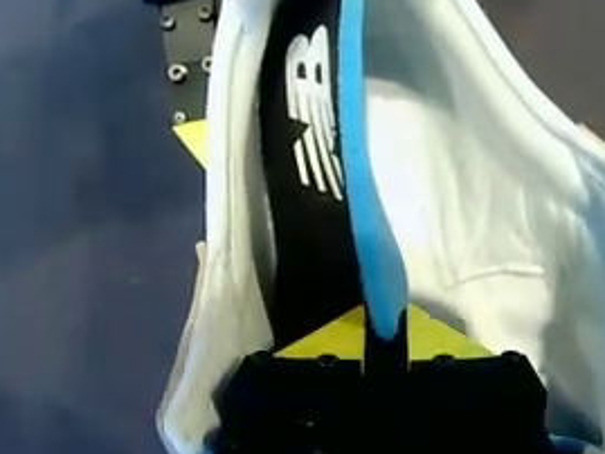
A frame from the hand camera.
Compare the depth of pixel (570, 77) and the black insole located at (309, 147). Which is farther?
A: pixel (570, 77) B: the black insole located at (309, 147)
Answer:
A: pixel (570, 77)
Can you tell how far pixel (201, 167) is from the camera?
A: 8.0 inches B: 78.2 inches C: 17.1 inches D: 36.6 inches
Answer:
A: 8.0 inches
distance from camera to pixel (129, 16)?
A: 8.9 inches B: 13.0 inches
Answer:
A: 8.9 inches
Work out which of pixel (383, 295) and pixel (111, 111) is closer to the camera.
A: pixel (111, 111) B: pixel (383, 295)
Answer:
B: pixel (383, 295)
What is the true 3D distance from pixel (383, 295) to the black insole located at (309, 147)?
A: 1.5 inches B: 7.2 inches C: 15.7 inches D: 3.3 inches
Answer:
A: 1.5 inches
Tell me the distance from the viewpoint to pixel (235, 106).
A: 4.2 inches B: 2.7 inches
Answer:
A: 4.2 inches
